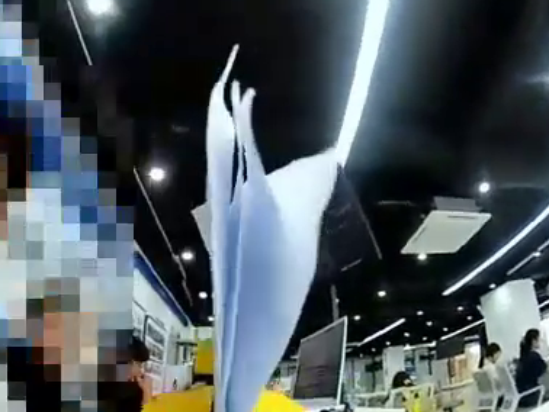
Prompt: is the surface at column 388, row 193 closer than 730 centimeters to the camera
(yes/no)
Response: Yes.

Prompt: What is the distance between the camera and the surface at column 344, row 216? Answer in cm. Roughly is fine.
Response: About 87 centimeters.

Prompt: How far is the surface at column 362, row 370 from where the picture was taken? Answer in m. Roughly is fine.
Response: About 4.46 meters.

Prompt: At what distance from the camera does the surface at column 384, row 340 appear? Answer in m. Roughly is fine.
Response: About 4.92 meters.

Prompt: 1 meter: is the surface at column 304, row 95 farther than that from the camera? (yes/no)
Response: Yes.

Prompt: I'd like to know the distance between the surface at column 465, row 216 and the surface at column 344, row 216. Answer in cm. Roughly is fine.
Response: About 292 centimeters.

